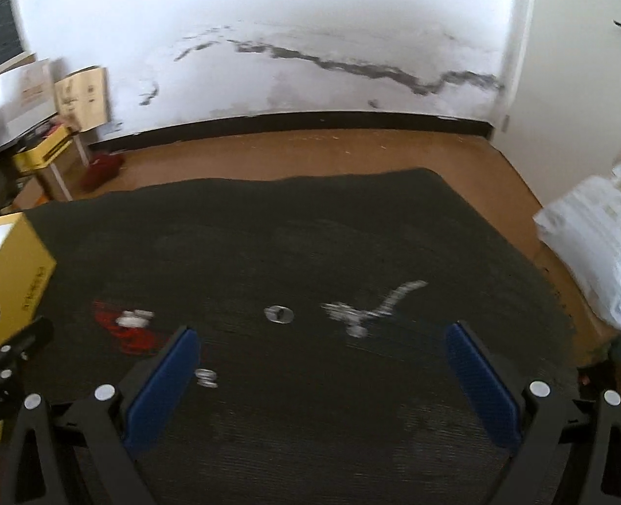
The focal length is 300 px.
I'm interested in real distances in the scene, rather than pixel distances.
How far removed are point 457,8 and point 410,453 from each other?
1760 millimetres

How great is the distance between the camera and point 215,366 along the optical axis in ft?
0.863

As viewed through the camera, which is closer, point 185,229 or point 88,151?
point 185,229

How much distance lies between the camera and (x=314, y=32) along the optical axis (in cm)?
116.2

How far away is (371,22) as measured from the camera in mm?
1123

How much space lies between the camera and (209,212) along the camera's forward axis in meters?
0.412

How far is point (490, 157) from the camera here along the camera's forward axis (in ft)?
4.573

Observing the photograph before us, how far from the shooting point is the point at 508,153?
135.8cm

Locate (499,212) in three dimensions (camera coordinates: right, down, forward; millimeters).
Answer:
(809, -169, 1093)

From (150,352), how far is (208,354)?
6.6cm

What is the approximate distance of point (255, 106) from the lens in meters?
1.437

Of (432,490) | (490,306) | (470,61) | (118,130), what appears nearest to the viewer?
(432,490)

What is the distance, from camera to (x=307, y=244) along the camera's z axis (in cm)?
36.7

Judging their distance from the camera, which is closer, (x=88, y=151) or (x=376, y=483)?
(x=376, y=483)

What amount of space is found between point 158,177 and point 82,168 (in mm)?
525

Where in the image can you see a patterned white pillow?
(615, 245)

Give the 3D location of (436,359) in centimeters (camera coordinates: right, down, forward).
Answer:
(12.1, 10.5, 26.0)

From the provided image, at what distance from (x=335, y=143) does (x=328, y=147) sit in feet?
0.168
